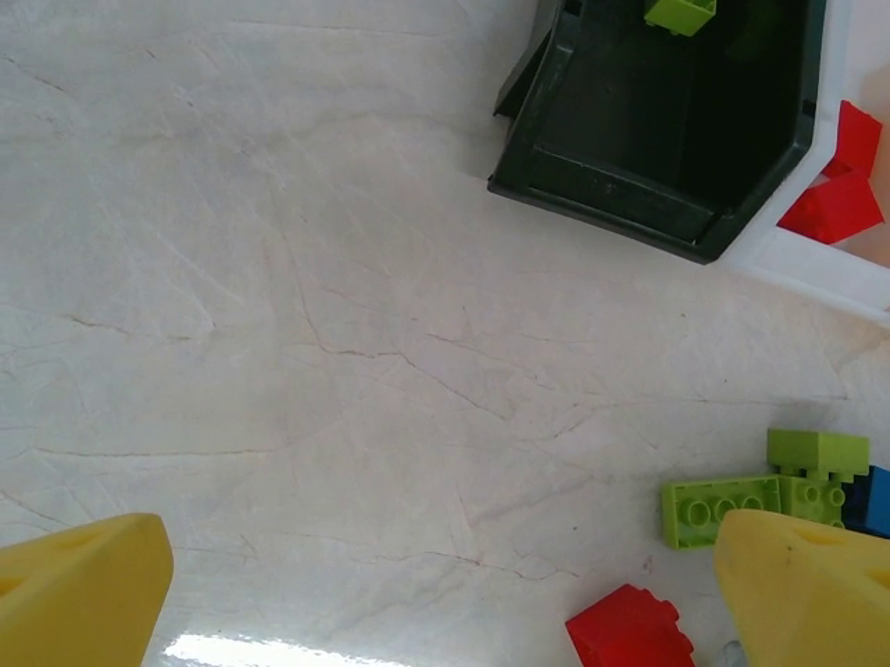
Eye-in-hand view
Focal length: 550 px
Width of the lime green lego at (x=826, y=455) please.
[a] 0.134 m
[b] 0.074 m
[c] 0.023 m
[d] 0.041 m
c
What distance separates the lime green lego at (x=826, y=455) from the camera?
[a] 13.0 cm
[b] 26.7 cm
b
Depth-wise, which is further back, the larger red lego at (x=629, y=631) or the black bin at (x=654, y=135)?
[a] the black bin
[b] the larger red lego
a
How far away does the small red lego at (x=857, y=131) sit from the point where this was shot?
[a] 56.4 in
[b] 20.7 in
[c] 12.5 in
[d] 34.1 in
c
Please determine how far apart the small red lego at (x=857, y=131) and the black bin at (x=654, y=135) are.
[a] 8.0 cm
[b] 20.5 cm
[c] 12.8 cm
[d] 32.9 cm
c
